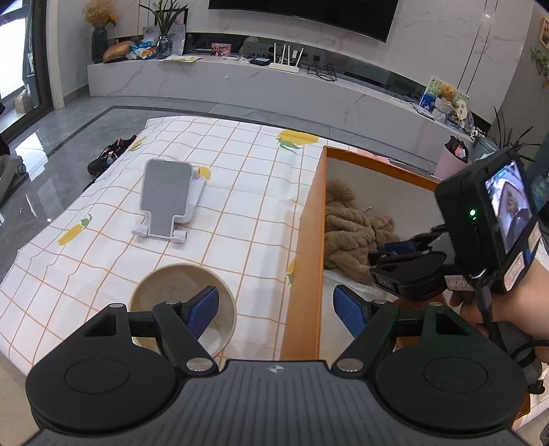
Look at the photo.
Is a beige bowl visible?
Yes

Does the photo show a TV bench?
Yes

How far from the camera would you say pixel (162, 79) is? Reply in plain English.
The depth at pixel (162, 79) is 145.2 centimeters.

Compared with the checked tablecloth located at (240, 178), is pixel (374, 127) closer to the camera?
No

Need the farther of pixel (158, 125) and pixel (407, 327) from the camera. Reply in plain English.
Comparing pixel (158, 125) with pixel (407, 327), the object at greater depth is pixel (158, 125).

